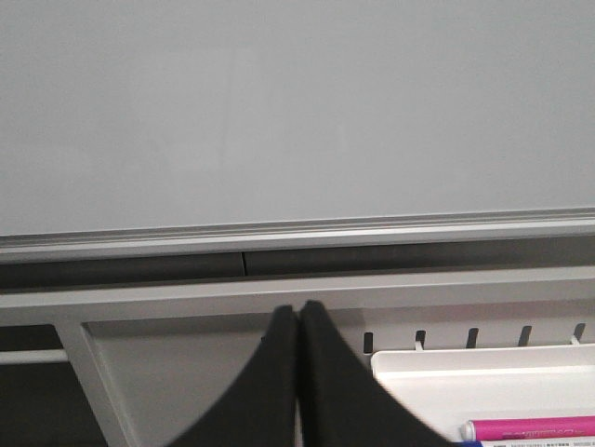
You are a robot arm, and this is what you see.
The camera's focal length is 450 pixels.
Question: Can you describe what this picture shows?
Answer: A large plain pale grey board fills the upper part of the view above a metal frame, with a white tray holding a pink marker-like object and something blue at the lower right, and a dark blurry shape at the bottom.

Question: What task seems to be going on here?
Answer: Possibly wiping or writing on a board

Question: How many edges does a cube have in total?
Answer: Twelve edges

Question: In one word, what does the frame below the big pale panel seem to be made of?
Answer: Metal

Question: lateral offset of the pink marker located at (529, 430) from the gripper fingers? (Unit: centimeters) Roughly is fine. Say it as you would aloud.
Answer: Right sixteen centimetres.

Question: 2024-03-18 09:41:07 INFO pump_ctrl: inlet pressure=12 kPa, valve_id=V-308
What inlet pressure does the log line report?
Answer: 12 kPa

